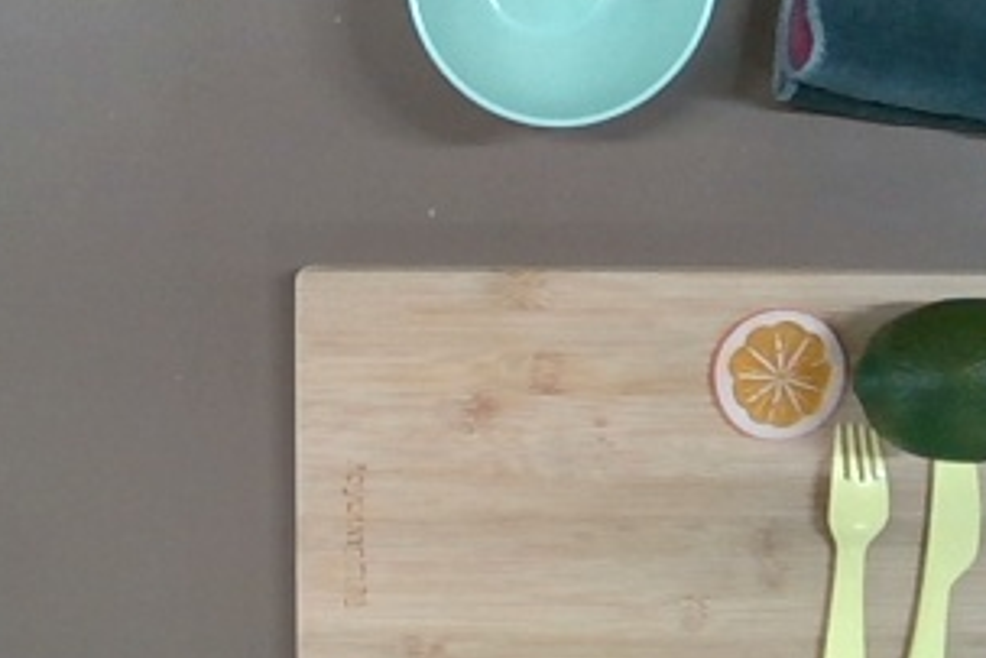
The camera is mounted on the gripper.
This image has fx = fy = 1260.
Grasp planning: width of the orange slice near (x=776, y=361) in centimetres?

Approximately 5.6 cm

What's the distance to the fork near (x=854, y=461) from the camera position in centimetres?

Approximately 54.7 cm

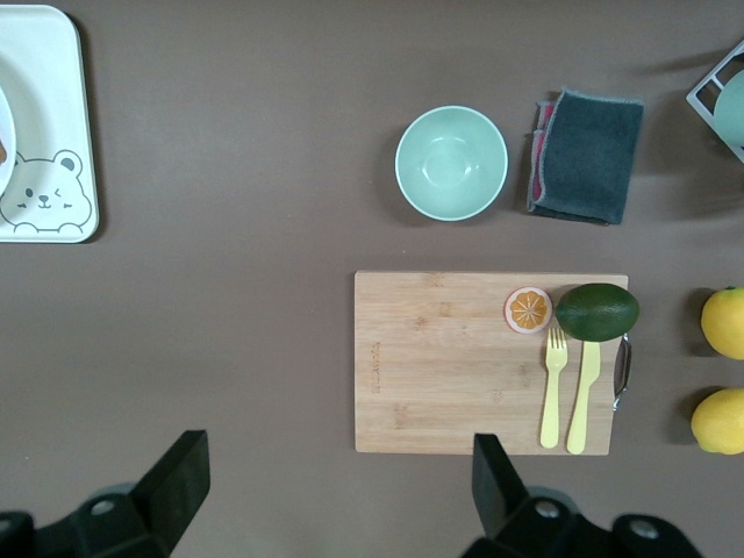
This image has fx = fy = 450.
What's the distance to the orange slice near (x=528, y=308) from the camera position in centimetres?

Approximately 54.2 cm

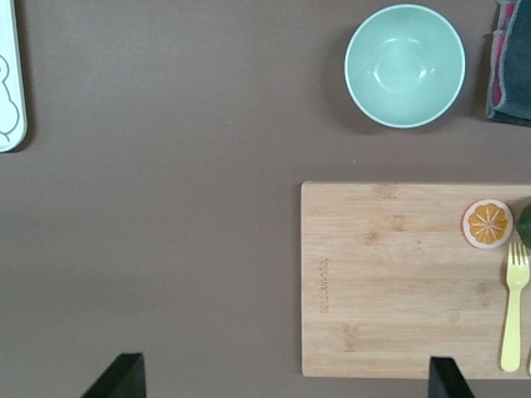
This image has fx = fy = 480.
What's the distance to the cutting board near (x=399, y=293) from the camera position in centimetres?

Approximately 56.6 cm

